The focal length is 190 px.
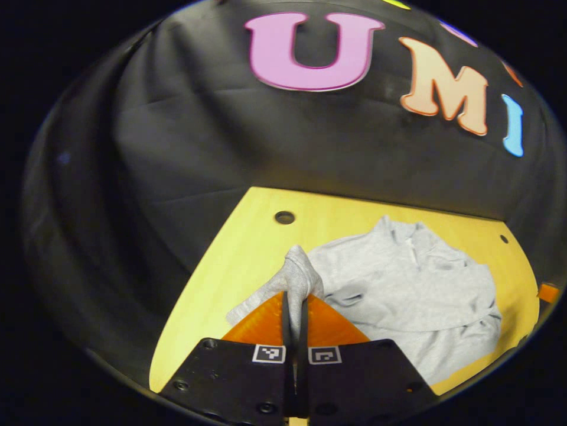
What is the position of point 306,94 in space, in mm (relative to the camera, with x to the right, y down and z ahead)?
(46, -313, 359)

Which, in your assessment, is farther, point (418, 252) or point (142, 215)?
point (142, 215)

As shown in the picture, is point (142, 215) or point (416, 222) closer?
point (416, 222)

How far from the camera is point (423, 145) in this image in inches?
14.82

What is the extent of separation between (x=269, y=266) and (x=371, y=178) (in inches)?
14.94

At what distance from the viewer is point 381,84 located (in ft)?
0.997

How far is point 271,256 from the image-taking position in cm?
36.4

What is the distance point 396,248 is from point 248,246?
320mm

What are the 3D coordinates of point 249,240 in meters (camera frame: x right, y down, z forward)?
(-0.074, 0.067, 0.401)

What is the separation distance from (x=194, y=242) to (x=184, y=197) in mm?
235

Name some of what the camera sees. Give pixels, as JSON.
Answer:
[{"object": "near-side sleeve", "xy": [298, 275]}]

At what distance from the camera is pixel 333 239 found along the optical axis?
0.401 m

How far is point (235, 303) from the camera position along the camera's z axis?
0.274 meters

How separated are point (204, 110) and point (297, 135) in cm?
25.6

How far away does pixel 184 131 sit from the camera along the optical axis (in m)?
0.418

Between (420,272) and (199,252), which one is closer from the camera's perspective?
(420,272)

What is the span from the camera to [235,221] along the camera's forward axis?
17.84 inches

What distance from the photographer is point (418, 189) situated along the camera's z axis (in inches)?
17.94
